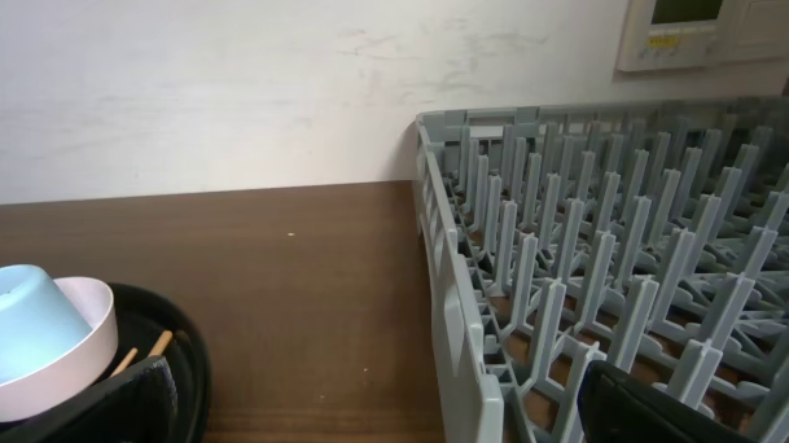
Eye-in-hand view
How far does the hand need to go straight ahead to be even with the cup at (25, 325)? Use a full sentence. The forward offset of the cup at (25, 325) from the gripper's fingertips along the gripper's pointing direction is 0.157 m.
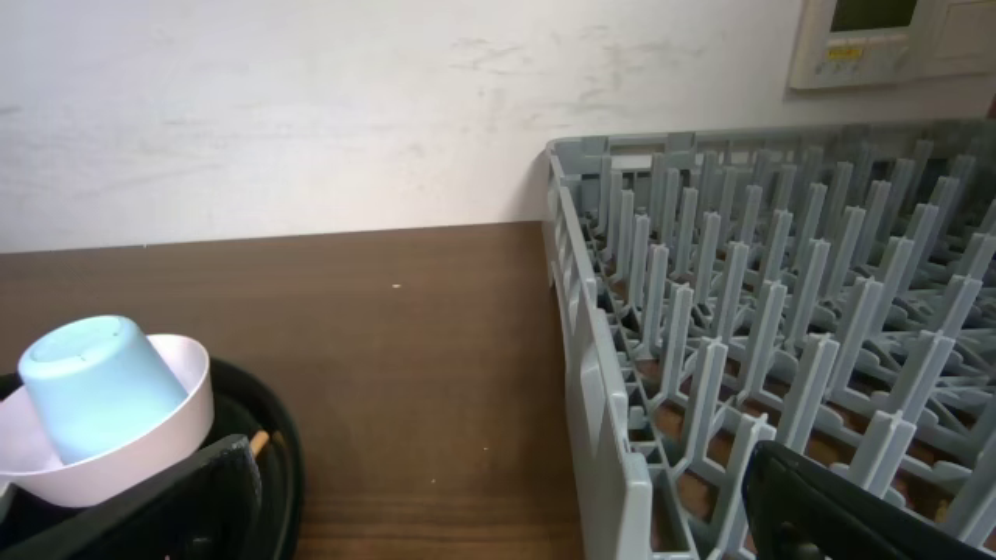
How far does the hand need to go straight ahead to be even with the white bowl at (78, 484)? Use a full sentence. The forward offset of the white bowl at (78, 484) from the gripper's fingertips along the gripper's pointing direction is 0.119 m.
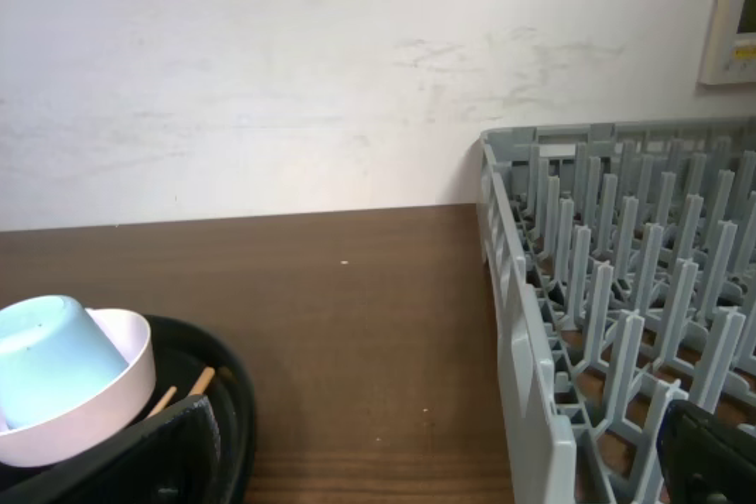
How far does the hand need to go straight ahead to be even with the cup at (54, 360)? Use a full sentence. The forward offset of the cup at (54, 360) from the gripper's fingertips along the gripper's pointing direction is 0.157 m.
